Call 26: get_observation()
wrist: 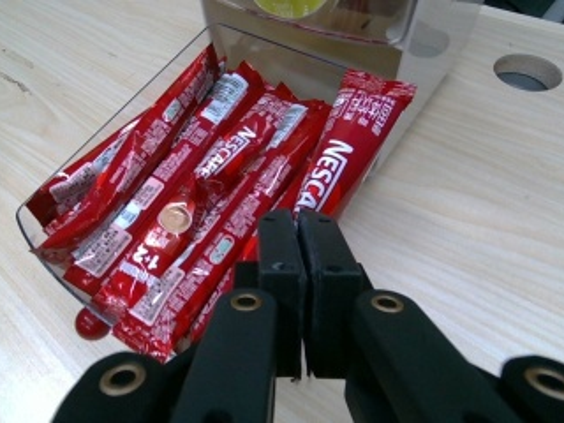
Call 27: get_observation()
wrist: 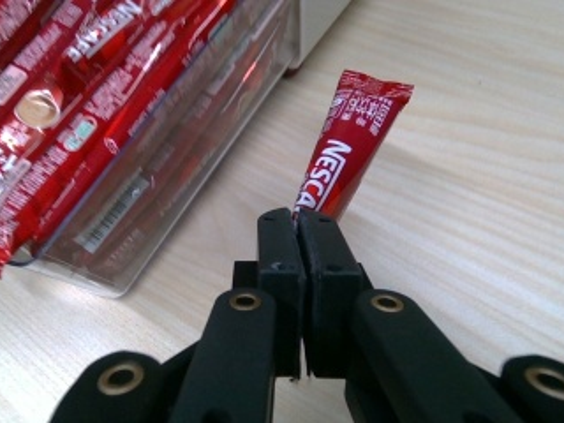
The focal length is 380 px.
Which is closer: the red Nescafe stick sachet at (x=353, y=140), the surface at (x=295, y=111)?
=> red Nescafe stick sachet at (x=353, y=140)
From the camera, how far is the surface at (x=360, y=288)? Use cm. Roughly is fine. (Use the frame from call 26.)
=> 8
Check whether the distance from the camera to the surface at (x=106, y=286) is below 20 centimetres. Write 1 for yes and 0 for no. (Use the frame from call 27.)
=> 1
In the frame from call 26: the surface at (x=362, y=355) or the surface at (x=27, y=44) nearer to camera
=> surface at (x=362, y=355)
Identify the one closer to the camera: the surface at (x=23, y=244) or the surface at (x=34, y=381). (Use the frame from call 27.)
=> surface at (x=23, y=244)
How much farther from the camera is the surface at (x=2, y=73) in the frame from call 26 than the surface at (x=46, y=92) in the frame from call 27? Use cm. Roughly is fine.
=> 21
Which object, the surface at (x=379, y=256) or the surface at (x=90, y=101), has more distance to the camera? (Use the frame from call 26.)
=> surface at (x=90, y=101)
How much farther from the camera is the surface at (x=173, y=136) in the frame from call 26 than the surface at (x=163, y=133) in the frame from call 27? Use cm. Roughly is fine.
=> 7
